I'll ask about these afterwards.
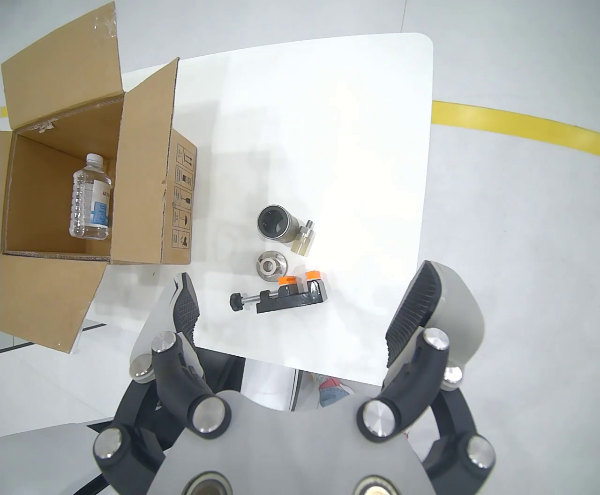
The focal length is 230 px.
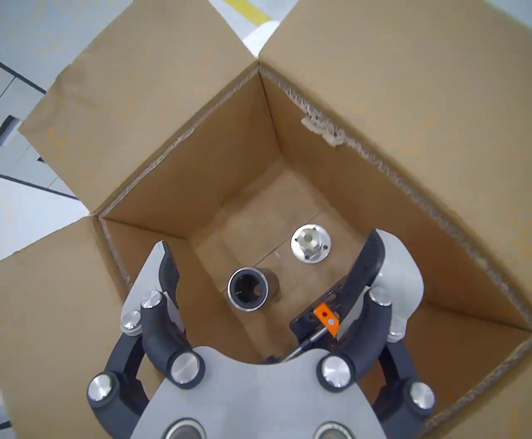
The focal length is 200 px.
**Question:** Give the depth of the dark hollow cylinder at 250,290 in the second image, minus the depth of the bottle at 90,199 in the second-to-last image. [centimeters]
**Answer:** -19.5

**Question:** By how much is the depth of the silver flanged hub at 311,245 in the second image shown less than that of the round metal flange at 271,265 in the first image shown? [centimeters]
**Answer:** 11.2

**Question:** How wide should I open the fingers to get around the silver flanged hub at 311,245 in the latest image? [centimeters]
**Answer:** 5.6

